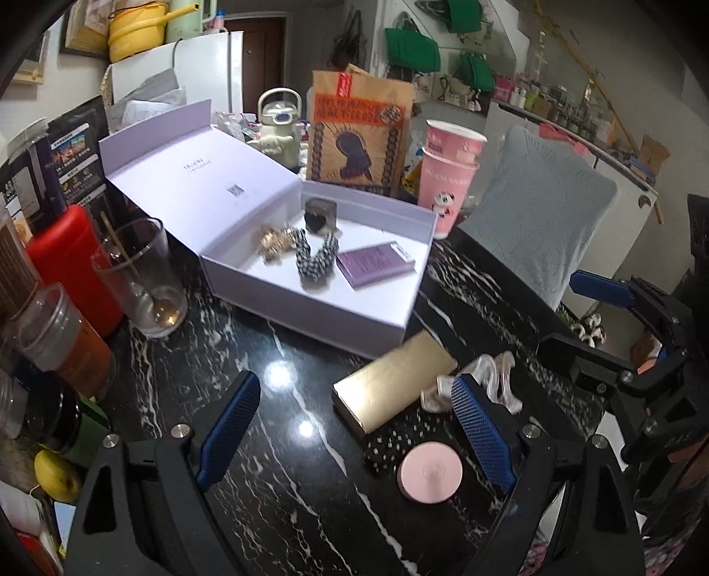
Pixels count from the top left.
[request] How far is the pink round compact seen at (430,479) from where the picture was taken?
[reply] The pink round compact seen at (430,479) sits about 6.4in away.
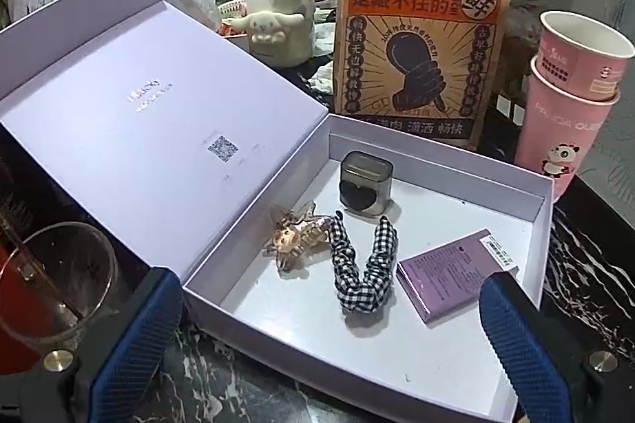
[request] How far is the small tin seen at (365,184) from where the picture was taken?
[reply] The small tin seen at (365,184) sits about 14.0in away.
